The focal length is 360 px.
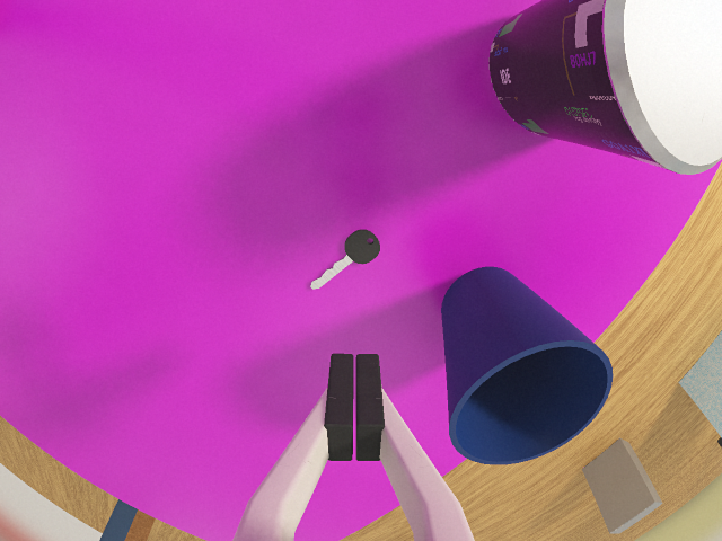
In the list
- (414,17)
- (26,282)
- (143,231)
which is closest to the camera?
(414,17)

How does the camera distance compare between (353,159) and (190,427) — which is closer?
(353,159)

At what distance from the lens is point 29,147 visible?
175 mm

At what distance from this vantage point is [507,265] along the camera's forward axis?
0.689 feet

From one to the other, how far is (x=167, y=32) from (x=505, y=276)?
0.241m

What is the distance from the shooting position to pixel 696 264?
939mm

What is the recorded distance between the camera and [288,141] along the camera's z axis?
181mm

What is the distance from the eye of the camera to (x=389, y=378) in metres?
0.250

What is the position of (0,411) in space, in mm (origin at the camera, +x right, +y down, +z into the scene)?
(-577, 227, 331)

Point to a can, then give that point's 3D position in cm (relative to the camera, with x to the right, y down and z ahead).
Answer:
[617, 77], at (6.9, -5.2, 6.9)

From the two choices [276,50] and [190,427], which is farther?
[190,427]

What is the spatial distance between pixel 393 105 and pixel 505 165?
71 millimetres

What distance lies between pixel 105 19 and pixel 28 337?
31.1cm

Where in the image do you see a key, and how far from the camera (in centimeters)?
[353,254], 20.6 centimeters

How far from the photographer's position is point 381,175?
0.189 m

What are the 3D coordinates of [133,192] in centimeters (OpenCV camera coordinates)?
(-14.4, -5.0, 19.3)

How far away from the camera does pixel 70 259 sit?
21.4 centimetres

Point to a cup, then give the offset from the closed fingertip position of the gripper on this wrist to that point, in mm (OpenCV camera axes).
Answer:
(527,388), offset (99, 32, 59)

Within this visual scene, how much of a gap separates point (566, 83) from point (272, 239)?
0.557 ft

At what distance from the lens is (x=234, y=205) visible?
19.7 cm
